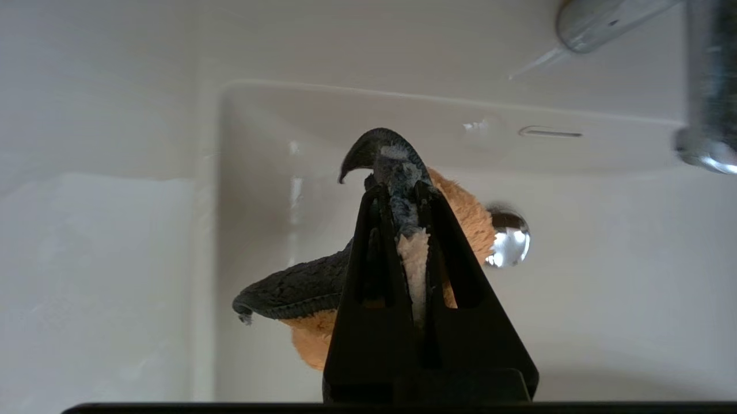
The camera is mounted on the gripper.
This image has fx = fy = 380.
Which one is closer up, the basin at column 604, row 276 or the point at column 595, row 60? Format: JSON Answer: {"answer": "point at column 595, row 60"}
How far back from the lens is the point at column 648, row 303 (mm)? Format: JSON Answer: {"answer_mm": 443}
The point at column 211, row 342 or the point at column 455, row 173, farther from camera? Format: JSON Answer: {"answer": "point at column 455, row 173"}
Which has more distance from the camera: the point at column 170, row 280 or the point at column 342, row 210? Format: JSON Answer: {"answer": "point at column 342, row 210"}
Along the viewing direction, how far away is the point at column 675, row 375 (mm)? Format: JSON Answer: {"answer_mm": 445}
